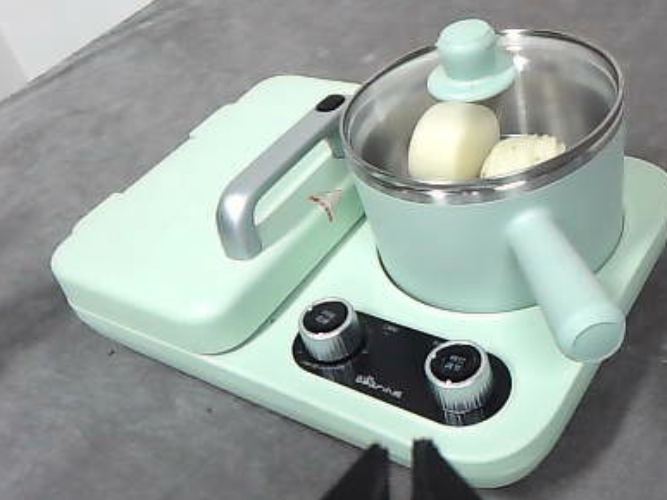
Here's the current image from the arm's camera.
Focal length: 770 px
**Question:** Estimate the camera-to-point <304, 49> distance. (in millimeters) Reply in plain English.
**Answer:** Looks like 890 mm.

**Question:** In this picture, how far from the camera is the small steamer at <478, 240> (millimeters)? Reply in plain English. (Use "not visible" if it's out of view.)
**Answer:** Close to 396 mm.

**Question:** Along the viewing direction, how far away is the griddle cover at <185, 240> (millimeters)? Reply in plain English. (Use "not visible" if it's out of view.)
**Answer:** Its depth is about 503 mm.

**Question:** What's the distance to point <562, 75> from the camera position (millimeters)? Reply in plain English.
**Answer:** Close to 453 mm.

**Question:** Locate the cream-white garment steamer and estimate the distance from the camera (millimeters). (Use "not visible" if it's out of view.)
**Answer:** not visible

